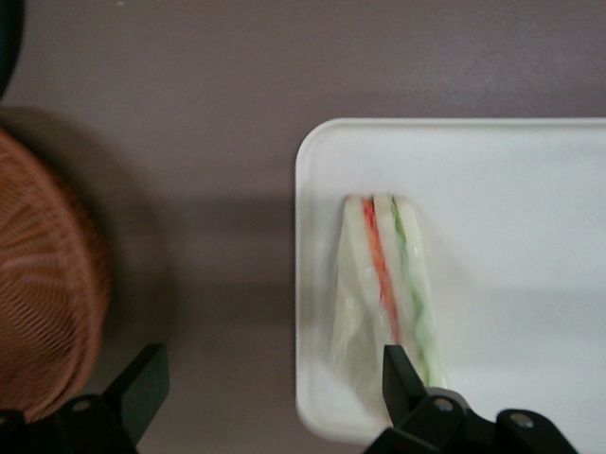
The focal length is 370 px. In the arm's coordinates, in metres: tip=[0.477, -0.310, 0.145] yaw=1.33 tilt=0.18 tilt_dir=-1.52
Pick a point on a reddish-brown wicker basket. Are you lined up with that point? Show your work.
Reddish-brown wicker basket: pixel (43, 303)
Going straight down, the gripper lands at: (319, 260)
Offset right in the picture: about -0.255 m
Offset up in the picture: about -0.049 m
Picture right, in the arm's axes = (cos(yaw), sin(yaw)) = (cos(1.33), sin(1.33)) = (0.238, 0.971)
Picture up, in the arm's axes = (-sin(yaw), cos(yaw)) = (-0.971, 0.238)
Move = offset right * picture right + offset up * picture up = -0.255 * (0.238, 0.971) + (-0.049) * (-0.971, 0.238) = (-0.013, -0.259) m
New position = tip + move = (0.477, -0.310) + (-0.013, -0.259) = (0.464, -0.569) m
Distance to move = sqrt((-0.013)^2 + (-0.259)^2) = 0.259 m
Lined up (within 0.02 m)? 0.259 >= 0.02, so no
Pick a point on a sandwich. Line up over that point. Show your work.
Sandwich: pixel (383, 284)
Going straight down, the gripper lands at: (319, 260)
Offset right in the picture: about 0.050 m
Offset up in the picture: about -0.005 m
Picture right, in the arm's axes = (cos(yaw), sin(yaw)) = (cos(1.33), sin(1.33)) = (0.238, 0.971)
Picture up, in the arm's axes = (-sin(yaw), cos(yaw)) = (-0.971, 0.238)
Move = offset right * picture right + offset up * picture up = 0.050 * (0.238, 0.971) + (-0.005) * (-0.971, 0.238) = (0.017, 0.047) m
New position = tip + move = (0.477, -0.310) + (0.017, 0.047) = (0.494, -0.263) m
Distance to move = sqrt(0.017^2 + 0.047^2) = 0.050 m
Lined up to begin with (within 0.02 m)? 0.050 >= 0.02, so no
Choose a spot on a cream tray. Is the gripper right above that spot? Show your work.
Cream tray: pixel (511, 189)
Going straight down, the gripper lands at: (319, 260)
Offset right in the picture: about 0.138 m
Offset up in the picture: about 0.058 m
Picture right, in the arm's axes = (cos(yaw), sin(yaw)) = (cos(1.33), sin(1.33)) = (0.238, 0.971)
Picture up, in the arm's axes = (-sin(yaw), cos(yaw)) = (-0.971, 0.238)
Move = offset right * picture right + offset up * picture up = 0.138 * (0.238, 0.971) + 0.058 * (-0.971, 0.238) = (-0.023, 0.148) m
New position = tip + move = (0.477, -0.310) + (-0.023, 0.148) = (0.454, -0.162) m
Distance to move = sqrt((-0.023)^2 + 0.148^2) = 0.150 m
Lined up (within 0.02 m)? 0.150 >= 0.02, so no
